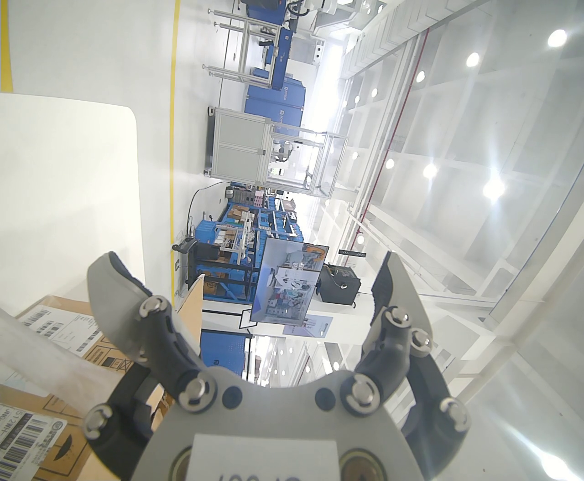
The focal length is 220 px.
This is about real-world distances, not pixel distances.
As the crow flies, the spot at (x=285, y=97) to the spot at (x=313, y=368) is 6.97 m.
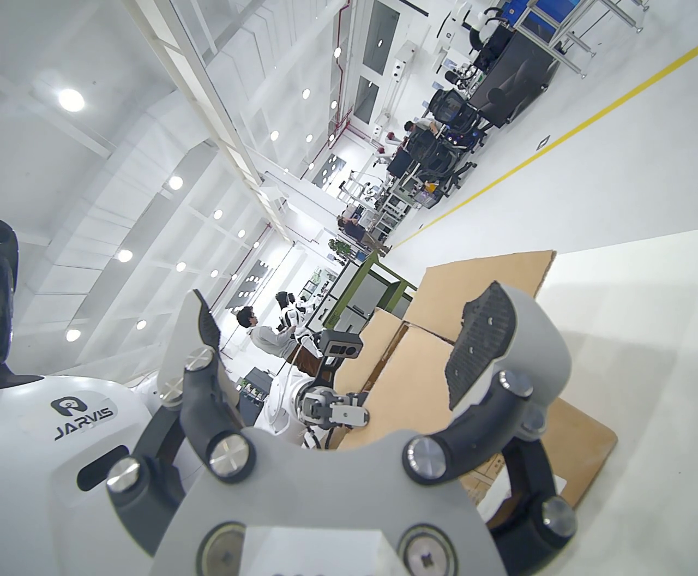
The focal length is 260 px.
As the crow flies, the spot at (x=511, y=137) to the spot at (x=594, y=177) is 2.18 m.
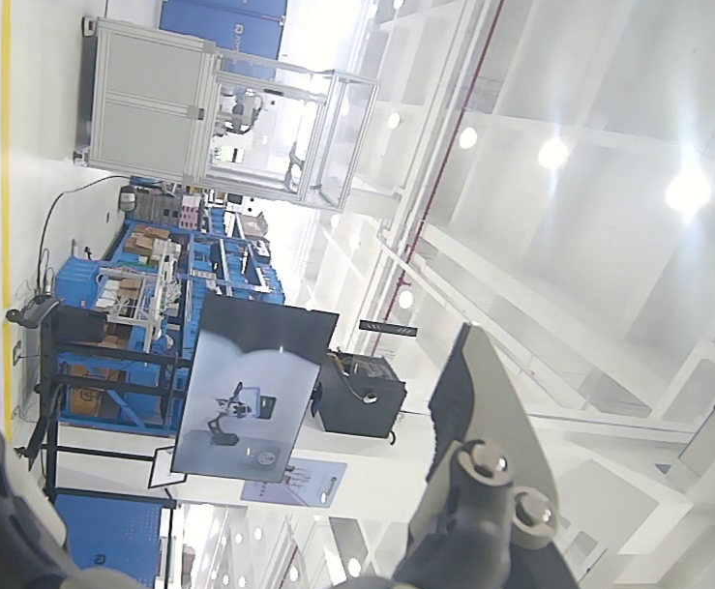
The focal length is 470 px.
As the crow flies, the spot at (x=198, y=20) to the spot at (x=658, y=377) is 5.81 m.
